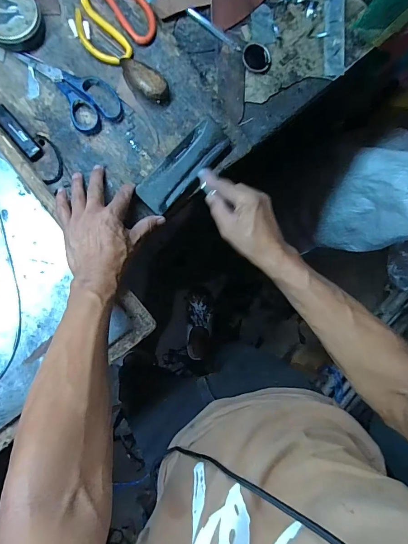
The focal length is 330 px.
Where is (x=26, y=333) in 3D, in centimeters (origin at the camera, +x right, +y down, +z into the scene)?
(-23.0, 8.0, 43.0)

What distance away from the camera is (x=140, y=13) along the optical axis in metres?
0.482

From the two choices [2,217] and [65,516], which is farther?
[2,217]

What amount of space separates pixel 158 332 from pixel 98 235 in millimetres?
992

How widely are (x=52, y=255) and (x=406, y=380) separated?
43.8 centimetres

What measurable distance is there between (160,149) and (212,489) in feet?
1.385

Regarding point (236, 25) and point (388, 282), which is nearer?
point (236, 25)

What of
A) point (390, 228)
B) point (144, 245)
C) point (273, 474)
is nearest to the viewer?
point (273, 474)

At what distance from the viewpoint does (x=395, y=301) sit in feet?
4.613

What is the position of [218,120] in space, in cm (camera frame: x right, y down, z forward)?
(2.1, -21.9, 49.6)

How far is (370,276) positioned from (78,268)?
135.2 centimetres

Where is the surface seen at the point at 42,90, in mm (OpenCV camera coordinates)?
(-222, -249, 470)

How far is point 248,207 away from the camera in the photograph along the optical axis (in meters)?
0.425

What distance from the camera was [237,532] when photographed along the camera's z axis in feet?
0.761

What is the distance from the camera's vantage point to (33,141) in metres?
0.465

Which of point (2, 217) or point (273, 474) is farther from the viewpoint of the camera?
point (2, 217)

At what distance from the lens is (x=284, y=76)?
523 mm

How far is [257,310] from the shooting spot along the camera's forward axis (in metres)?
1.392

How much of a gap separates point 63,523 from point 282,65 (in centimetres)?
61.0

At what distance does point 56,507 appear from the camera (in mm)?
210

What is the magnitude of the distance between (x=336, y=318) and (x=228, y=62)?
0.405 metres

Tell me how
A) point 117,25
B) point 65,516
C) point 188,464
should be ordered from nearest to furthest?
point 65,516 → point 188,464 → point 117,25

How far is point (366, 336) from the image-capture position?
37.4cm
